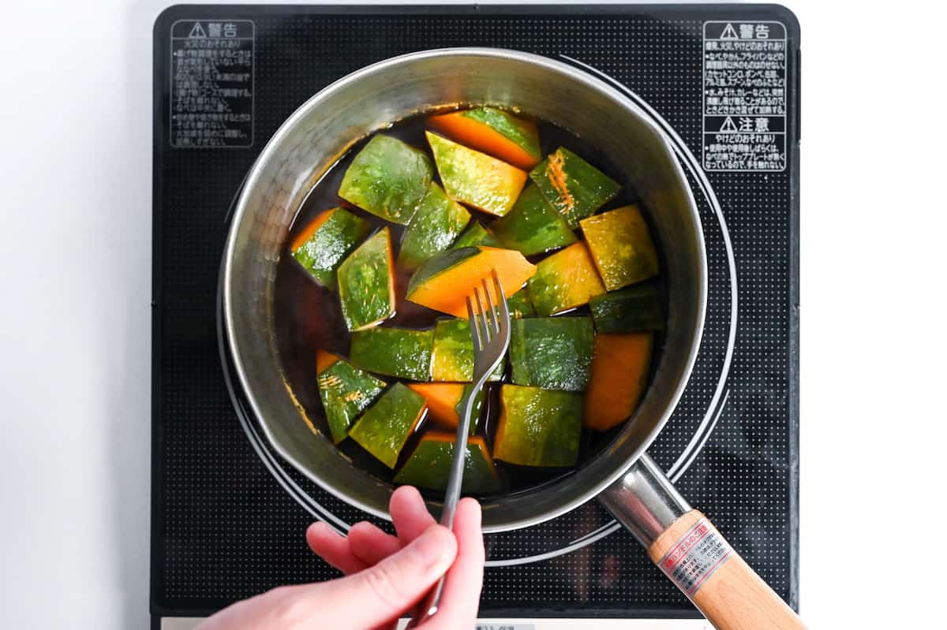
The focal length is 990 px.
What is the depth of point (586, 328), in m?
0.432
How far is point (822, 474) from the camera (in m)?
0.456
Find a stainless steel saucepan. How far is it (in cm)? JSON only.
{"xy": [680, 275], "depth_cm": 42.3}
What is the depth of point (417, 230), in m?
0.439
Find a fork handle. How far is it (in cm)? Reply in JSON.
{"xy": [448, 505], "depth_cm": 36.4}
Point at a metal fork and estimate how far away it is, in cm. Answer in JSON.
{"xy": [484, 366], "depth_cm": 41.3}
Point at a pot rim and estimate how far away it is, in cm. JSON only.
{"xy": [497, 55], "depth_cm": 40.5}
